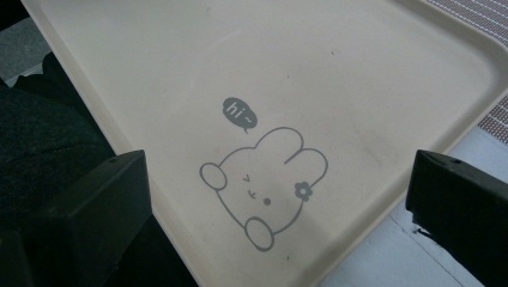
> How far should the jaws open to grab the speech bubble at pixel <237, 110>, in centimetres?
1.7 centimetres
